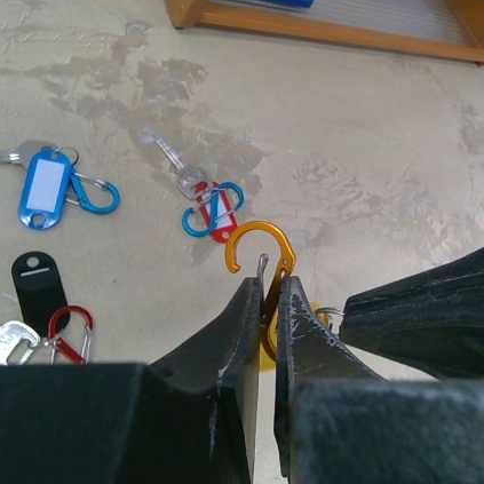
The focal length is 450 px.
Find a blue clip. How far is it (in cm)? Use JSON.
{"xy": [235, 187], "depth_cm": 32.8}
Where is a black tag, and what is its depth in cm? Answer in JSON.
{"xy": [36, 277], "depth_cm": 24.5}
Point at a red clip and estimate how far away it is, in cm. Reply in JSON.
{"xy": [61, 346], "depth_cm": 23.6}
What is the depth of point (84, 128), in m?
0.296
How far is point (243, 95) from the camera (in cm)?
38.4
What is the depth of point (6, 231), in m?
0.247
